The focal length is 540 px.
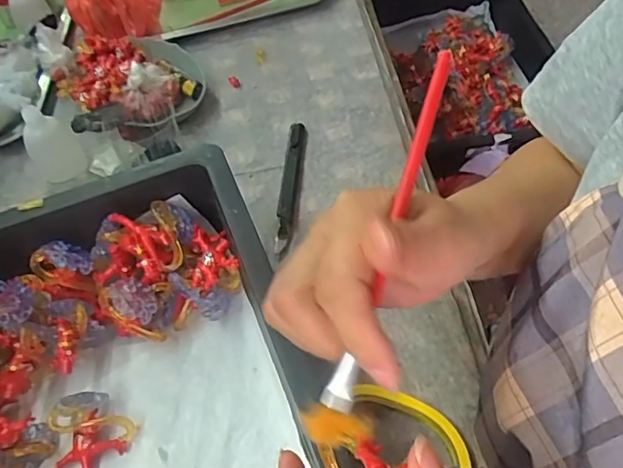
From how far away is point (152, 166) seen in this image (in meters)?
0.416

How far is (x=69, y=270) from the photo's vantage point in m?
0.398

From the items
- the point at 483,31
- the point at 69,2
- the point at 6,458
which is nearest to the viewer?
the point at 6,458

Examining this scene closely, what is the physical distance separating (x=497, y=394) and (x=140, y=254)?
0.869 feet

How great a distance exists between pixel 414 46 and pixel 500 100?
0.653 ft

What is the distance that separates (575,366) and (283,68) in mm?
454

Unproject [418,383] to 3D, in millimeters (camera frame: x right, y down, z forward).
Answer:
(77, 107, 387)

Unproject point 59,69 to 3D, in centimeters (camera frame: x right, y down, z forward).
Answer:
(-27.8, -18.1, 59.7)

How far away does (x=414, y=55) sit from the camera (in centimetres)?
96.8

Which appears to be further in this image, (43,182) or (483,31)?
(483,31)

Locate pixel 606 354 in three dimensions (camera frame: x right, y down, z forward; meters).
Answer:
(0.123, 0.050, 0.226)

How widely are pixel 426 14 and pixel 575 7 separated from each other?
3.278 ft

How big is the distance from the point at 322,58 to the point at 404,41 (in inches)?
17.93

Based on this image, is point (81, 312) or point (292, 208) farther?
point (292, 208)

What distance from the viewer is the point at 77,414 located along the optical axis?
1.241ft

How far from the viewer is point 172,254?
1.370ft

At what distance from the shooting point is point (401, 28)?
1029 mm

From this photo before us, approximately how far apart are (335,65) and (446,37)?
0.472 metres

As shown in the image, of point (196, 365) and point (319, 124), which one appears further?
point (319, 124)

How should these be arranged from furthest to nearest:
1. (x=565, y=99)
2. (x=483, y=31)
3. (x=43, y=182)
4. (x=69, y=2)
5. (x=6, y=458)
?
(x=483, y=31) > (x=69, y=2) > (x=43, y=182) > (x=6, y=458) > (x=565, y=99)

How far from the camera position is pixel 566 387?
0.847 feet

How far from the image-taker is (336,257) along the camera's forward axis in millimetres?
197

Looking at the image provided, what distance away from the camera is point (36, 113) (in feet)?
1.622
